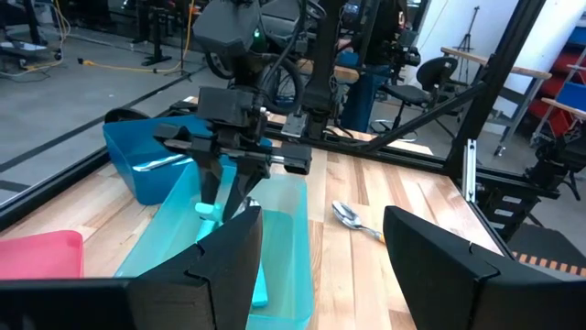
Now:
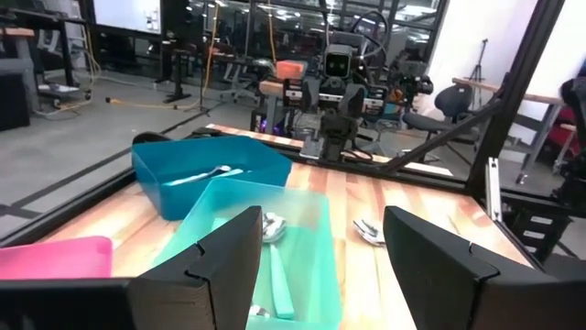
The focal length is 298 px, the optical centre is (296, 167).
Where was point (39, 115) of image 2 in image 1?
[4, 77]
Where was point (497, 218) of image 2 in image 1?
[471, 199]
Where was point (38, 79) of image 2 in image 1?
[1, 35]
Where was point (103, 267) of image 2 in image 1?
[75, 260]
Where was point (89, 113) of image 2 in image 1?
[60, 75]
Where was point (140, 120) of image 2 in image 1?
[117, 84]
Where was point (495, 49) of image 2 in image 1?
[486, 18]
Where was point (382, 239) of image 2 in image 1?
[359, 223]
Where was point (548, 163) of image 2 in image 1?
[527, 135]
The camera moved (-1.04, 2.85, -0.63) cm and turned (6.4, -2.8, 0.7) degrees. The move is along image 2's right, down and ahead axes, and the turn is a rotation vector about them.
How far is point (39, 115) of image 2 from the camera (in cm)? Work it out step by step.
Match in image 1: (4, 77)
Lens distortion: small
Without the rotation = (4, 77) rotated by (-6.4, 2.8, -0.7) degrees = (37, 119)
Shift in y = 119 - 115 = 4 px, too small to triangulate
Depth: about 302.9 cm
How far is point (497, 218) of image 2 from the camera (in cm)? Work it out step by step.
Match in image 1: (471, 199)
Lens distortion: small
Without the rotation = (471, 199) rotated by (-6.4, 2.8, -0.7) degrees = (495, 232)
Shift in y = 232 - 218 = 14 px
Pixels from centre = 232 - 167 = 65 px
Depth = (focal length * move down - pixels from centre * move ahead) / shift = (298 * 2.85 - 65 * (-0.63)) / 14 = (849.3 - (-40.95)) / 14 = 890.25 / 14 = 63.6 cm
